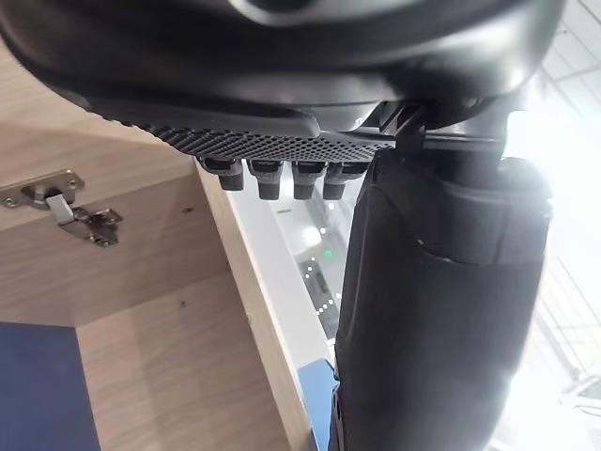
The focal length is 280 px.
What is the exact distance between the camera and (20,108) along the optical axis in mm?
173

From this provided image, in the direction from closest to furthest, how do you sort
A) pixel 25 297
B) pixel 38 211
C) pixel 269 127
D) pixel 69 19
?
pixel 69 19
pixel 269 127
pixel 38 211
pixel 25 297

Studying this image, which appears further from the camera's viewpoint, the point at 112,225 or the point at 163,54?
the point at 112,225

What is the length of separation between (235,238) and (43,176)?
5.88 inches

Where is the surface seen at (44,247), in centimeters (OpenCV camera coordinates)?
(-25.9, 0.7, 27.3)

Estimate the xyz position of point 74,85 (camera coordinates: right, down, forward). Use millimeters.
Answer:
(-38, -25, 45)

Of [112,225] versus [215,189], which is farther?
[112,225]

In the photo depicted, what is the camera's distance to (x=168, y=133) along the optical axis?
7.4 cm

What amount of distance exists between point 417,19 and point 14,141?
0.261 meters

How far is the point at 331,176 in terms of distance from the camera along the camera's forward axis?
15.4 centimetres

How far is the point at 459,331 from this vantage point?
48 mm

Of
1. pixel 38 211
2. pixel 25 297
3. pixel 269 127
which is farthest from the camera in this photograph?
pixel 25 297

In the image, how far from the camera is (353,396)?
2.72 inches

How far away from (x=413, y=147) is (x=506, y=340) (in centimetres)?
3.8

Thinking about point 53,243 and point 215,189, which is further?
point 53,243

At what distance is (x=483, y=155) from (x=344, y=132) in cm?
4.4

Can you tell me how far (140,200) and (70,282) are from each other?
0.192m

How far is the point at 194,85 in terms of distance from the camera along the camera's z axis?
47 mm

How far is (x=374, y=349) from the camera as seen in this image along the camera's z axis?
0.060 metres

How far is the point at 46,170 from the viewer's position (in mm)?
209

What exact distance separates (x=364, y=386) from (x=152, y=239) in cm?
34.1

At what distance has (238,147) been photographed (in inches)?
3.58

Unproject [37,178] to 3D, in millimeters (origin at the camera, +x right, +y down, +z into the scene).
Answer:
(-205, -46, 210)
